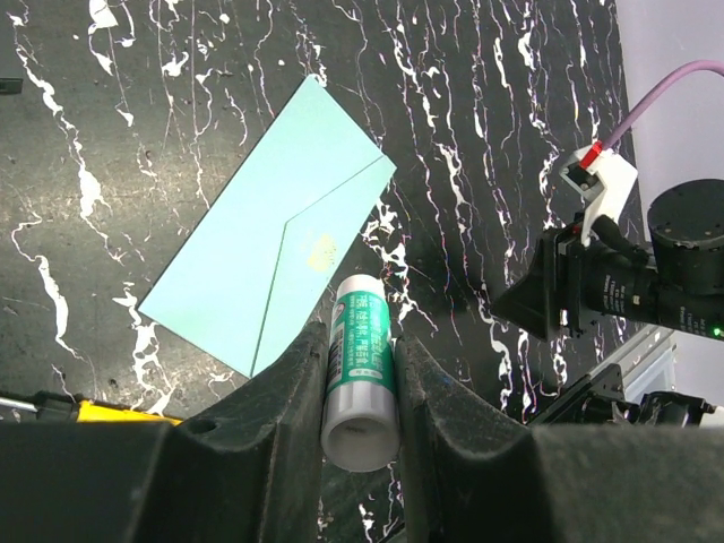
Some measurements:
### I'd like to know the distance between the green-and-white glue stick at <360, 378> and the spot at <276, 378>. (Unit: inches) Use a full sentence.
The 3D distance between the green-and-white glue stick at <360, 378> and the spot at <276, 378> comes to 1.2 inches.

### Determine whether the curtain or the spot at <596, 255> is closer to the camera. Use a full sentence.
No curtain in view, so I can't say.

